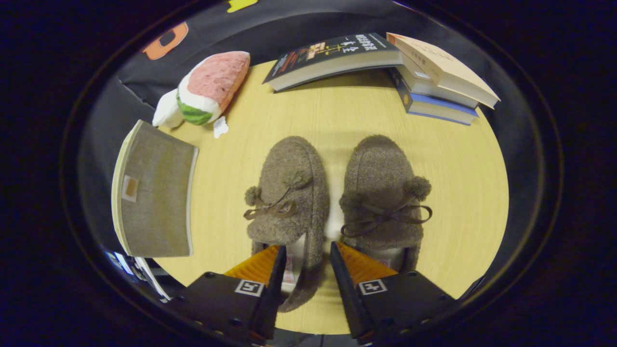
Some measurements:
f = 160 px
(1) Is it pixel (243,128) or pixel (389,274) that's farther from the camera?
Solution: Pixel (243,128)
(2) Pixel (440,132) — depth?
Solution: Approx. 18.7 cm
(3) How far from the camera would you say pixel (247,244) is?
Solution: Approx. 19.8 cm
(4) For the log: distance between pixel (442,161) and pixel (243,128)?
Solution: Approx. 35.7 cm
(5) In this picture, how far from the camera is pixel (442,161)?
Solution: Approx. 17.4 cm
(6) depth from camera for pixel (303,125)
Solution: Approx. 24.2 cm
